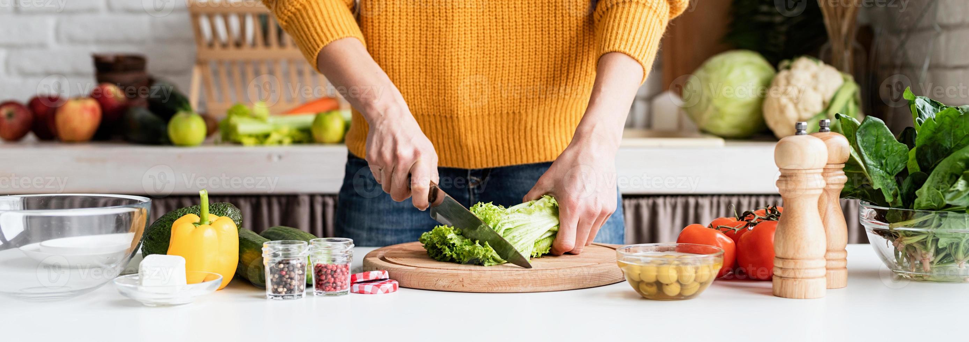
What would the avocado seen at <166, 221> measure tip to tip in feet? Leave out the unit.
0.4
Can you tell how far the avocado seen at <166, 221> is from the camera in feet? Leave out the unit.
4.6
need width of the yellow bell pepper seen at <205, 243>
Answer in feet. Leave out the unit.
0.3
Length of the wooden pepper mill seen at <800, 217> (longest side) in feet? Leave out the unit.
0.7
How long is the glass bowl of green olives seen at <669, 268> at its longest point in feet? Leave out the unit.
0.4
